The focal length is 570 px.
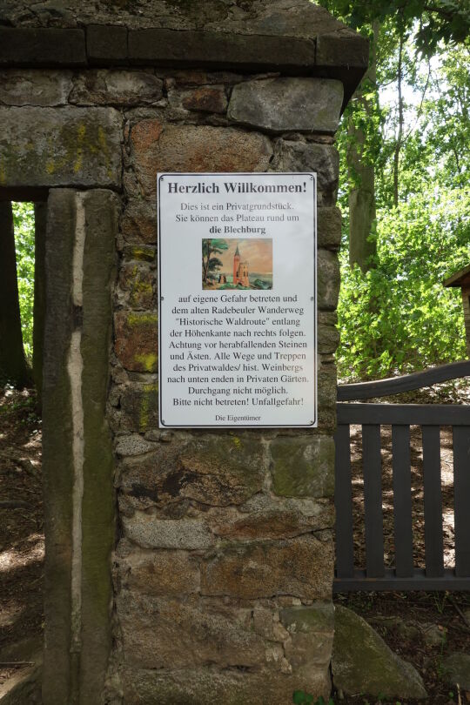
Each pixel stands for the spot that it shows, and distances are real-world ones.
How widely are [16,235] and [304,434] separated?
12.9 metres

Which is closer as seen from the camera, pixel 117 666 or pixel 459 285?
pixel 117 666

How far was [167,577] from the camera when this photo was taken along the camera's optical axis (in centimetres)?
229

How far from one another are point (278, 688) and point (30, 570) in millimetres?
2059

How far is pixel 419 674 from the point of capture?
2645mm

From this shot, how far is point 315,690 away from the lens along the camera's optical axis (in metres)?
2.32

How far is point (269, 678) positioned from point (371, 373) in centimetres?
650

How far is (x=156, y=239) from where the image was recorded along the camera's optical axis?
2266 mm

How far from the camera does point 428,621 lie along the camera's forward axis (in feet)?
9.93

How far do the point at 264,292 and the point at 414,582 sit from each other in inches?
72.2

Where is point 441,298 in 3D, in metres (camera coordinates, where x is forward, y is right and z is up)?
(8.70, 3.13, 0.82)

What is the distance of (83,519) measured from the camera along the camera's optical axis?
2.25m

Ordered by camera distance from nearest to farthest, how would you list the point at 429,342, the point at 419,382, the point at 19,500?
the point at 419,382
the point at 19,500
the point at 429,342

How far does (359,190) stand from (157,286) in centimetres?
1002

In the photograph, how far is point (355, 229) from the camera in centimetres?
1195

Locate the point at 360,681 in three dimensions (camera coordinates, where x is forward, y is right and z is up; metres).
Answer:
(2.51, 0.55, -1.44)

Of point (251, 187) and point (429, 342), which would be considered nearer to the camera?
point (251, 187)

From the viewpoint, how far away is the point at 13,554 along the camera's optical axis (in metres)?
3.96

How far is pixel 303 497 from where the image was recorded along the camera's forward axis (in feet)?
7.51

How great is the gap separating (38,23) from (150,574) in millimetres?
2197

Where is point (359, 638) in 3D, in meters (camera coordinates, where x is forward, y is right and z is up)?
(2.60, 0.57, -1.29)

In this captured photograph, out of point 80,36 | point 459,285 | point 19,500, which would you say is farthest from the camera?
point 459,285

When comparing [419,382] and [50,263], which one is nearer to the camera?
[50,263]
